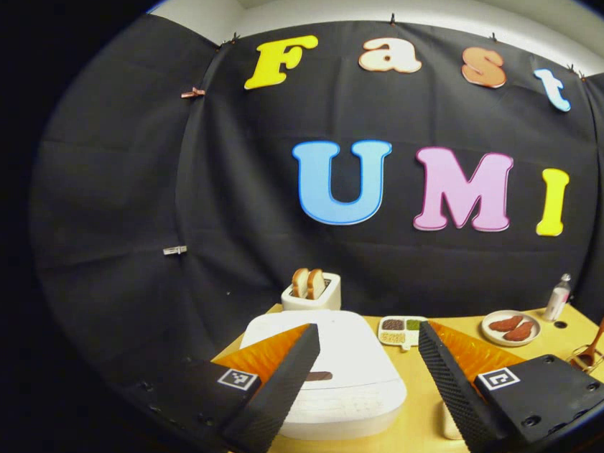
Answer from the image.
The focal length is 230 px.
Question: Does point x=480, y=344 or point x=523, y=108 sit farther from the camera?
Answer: point x=523, y=108

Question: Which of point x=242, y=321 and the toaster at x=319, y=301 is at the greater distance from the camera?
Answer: point x=242, y=321

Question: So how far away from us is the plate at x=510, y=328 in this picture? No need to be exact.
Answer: approximately 0.41 meters

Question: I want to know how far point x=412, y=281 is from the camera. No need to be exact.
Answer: approximately 0.69 meters

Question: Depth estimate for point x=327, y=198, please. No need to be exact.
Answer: approximately 0.75 meters

